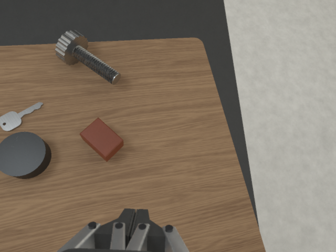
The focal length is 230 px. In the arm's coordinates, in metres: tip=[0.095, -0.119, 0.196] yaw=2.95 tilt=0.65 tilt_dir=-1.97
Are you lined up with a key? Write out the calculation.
Key: at (16, 118)
Going straight down, the gripper lands at: (132, 214)
Error right in the image ≈ -0.162 m
Error up in the image ≈ 0.111 m
Image right, in the arm's axes = (cos(yaw), sin(yaw)) = (cos(2.95), sin(2.95)) = (-0.982, 0.190)
Image up, in the arm's axes = (-sin(yaw), cos(yaw)) = (-0.190, -0.982)
Move = error right × image right + error up × image up = -0.162 × (-0.982, 0.190) + 0.111 × (-0.190, -0.982) = (0.138, -0.140) m
Target = tip + move = (0.095, -0.119) + (0.138, -0.140) = (0.233, -0.259) m
Length of the move = √(0.138² + (-0.140)²) = 0.197 m
Lined up (within 0.02 m)? 0.197 ≥ 0.02, so no
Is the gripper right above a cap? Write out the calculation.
Cap: at (24, 155)
Going straight down, the gripper lands at: (132, 214)
Error right in the image ≈ -0.133 m
Error up in the image ≈ 0.060 m
Image right, in the arm's axes = (cos(yaw), sin(yaw)) = (cos(2.95), sin(2.95)) = (-0.982, 0.190)
Image up, in the arm's axes = (-sin(yaw), cos(yaw)) = (-0.190, -0.982)
Move = error right × image right + error up × image up = -0.133 × (-0.982, 0.190) + 0.060 × (-0.190, -0.982) = (0.119, -0.084) m
Target = tip + move = (0.095, -0.119) + (0.119, -0.084) = (0.214, -0.203) m
Length of the move = √(0.119² + (-0.084)²) = 0.146 m
Lined up (within 0.02 m)? 0.146 ≥ 0.02, so no
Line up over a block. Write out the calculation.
Block: at (102, 139)
Going straight down, the gripper lands at: (132, 214)
Error right in the image ≈ -0.046 m
Error up in the image ≈ 0.086 m
Image right, in the arm's axes = (cos(yaw), sin(yaw)) = (cos(2.95), sin(2.95)) = (-0.982, 0.190)
Image up, in the arm's axes = (-sin(yaw), cos(yaw)) = (-0.190, -0.982)
Move = error right × image right + error up × image up = -0.046 × (-0.982, 0.190) + 0.086 × (-0.190, -0.982) = (0.029, -0.093) m
Target = tip + move = (0.095, -0.119) + (0.029, -0.093) = (0.124, -0.212) m
Length of the move = √(0.029² + (-0.093)²) = 0.097 m
Lined up already (within 0.02 m)? 0.097 ≥ 0.02, so no
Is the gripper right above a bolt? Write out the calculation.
Bolt: at (76, 50)
Going straight down, the gripper lands at: (132, 214)
Error right in the image ≈ -0.099 m
Error up in the image ≈ 0.210 m
Image right, in the arm's axes = (cos(yaw), sin(yaw)) = (cos(2.95), sin(2.95)) = (-0.982, 0.190)
Image up, in the arm's axes = (-sin(yaw), cos(yaw)) = (-0.190, -0.982)
Move = error right × image right + error up × image up = -0.099 × (-0.982, 0.190) + 0.210 × (-0.190, -0.982) = (0.057, -0.225) m
Target = tip + move = (0.095, -0.119) + (0.057, -0.225) = (0.152, -0.344) m
Length of the move = √(0.057² + (-0.225)²) = 0.232 m
Lined up (within 0.02 m)? 0.232 ≥ 0.02, so no
